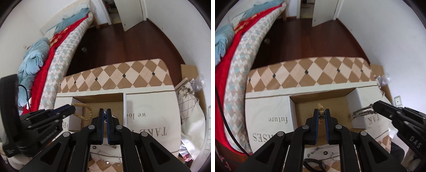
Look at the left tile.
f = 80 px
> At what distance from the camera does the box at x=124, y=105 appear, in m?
~0.200 meters.
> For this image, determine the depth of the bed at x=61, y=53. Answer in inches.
~23.4 inches.
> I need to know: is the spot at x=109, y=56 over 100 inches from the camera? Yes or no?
No.
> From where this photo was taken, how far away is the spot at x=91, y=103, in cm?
~31.5 centimeters.
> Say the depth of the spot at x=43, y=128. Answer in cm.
~8.8 centimeters.
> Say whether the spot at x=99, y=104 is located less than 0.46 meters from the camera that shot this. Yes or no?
Yes.
